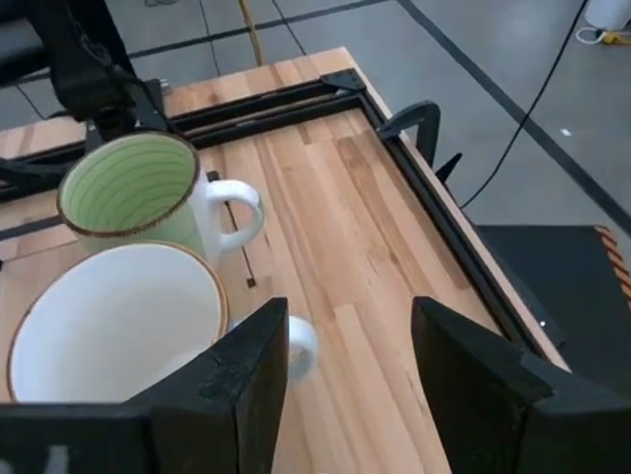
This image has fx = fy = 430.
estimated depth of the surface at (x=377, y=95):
69.1 cm.
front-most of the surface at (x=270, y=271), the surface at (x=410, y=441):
The surface at (x=410, y=441).
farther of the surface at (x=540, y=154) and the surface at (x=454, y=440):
The surface at (x=540, y=154).
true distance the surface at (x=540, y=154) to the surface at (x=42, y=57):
185.6 cm.
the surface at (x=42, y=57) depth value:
80.7 cm.
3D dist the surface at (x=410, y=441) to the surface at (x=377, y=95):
51.7 cm.
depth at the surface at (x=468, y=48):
247.8 cm.
